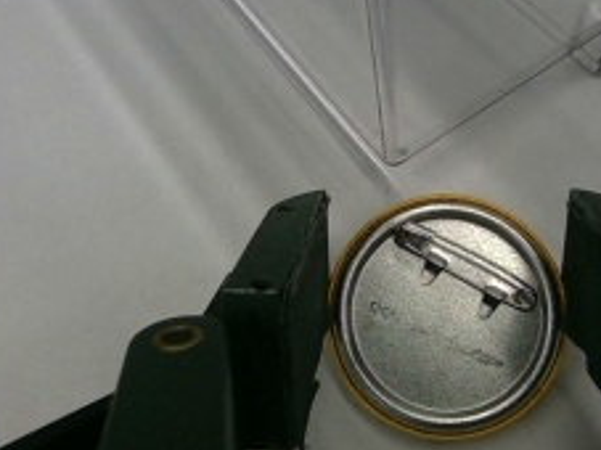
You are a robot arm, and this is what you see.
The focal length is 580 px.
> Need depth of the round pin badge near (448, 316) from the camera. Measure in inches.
3.6 inches
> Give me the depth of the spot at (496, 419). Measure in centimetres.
9.2 centimetres
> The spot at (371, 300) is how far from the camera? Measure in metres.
0.096 metres
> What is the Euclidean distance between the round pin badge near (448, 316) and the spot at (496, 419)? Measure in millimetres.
19 millimetres
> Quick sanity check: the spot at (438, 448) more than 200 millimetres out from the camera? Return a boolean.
False
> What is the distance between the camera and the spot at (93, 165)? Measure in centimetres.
14.6 centimetres
